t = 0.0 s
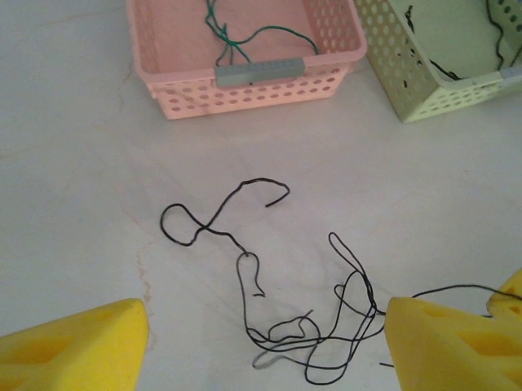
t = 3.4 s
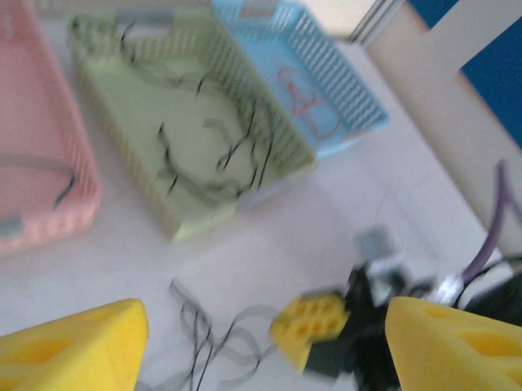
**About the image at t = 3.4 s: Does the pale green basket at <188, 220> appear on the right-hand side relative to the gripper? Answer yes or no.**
No.

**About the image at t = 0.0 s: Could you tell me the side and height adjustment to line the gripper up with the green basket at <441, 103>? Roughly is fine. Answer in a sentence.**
Pointing the fingers straight at the green basket at <441, 103> calls for a shift of 7 in right and 1 in up.

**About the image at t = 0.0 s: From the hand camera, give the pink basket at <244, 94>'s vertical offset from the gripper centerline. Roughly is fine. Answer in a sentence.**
Looking through the wrist camera, the vertical separation between the gripper's forward line and the pink basket at <244, 94> is 1 in up.

